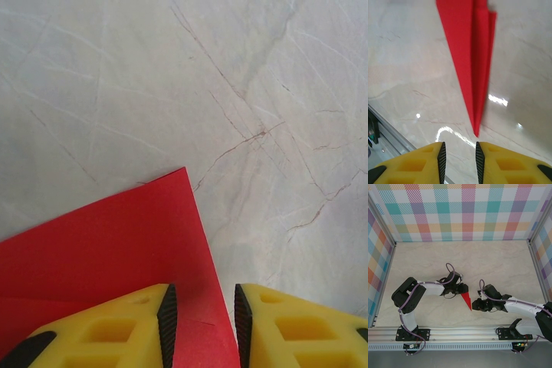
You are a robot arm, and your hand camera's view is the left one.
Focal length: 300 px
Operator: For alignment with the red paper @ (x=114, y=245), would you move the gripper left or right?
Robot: left
